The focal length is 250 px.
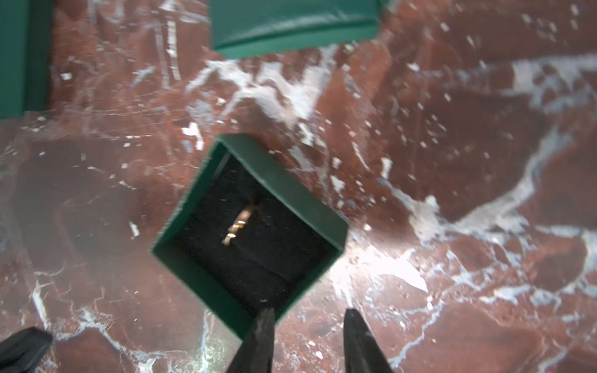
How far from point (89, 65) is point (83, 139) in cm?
5.0

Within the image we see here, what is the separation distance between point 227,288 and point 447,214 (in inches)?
5.30

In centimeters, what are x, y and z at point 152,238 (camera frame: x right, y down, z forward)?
(-10.7, 3.5, 19.2)

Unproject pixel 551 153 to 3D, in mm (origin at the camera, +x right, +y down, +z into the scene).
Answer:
(121, -15, 117)

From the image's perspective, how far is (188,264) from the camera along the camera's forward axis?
16.0 cm

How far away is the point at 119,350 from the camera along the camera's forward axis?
0.225m

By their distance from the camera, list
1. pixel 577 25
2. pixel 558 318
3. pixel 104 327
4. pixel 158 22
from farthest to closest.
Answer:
pixel 104 327 → pixel 158 22 → pixel 558 318 → pixel 577 25

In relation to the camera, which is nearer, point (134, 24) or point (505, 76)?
point (505, 76)

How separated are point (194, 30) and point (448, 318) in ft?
0.714

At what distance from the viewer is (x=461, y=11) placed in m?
0.115

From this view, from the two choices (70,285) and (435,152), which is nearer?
(435,152)

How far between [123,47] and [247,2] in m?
0.103

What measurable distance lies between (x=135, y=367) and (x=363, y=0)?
0.297m

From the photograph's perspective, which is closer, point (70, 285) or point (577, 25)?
point (577, 25)

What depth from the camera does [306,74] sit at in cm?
14.0

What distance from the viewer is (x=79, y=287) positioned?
22.3cm

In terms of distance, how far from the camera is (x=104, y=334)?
0.742ft

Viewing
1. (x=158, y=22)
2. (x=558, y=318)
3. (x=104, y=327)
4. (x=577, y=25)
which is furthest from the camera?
(x=104, y=327)

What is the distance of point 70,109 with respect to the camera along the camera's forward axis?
18.9 cm

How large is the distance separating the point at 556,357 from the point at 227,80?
232mm

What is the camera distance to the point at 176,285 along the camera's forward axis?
194 mm

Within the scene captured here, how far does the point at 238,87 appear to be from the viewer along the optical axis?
15.2cm

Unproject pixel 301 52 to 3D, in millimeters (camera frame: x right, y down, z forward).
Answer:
(2, -70, 139)
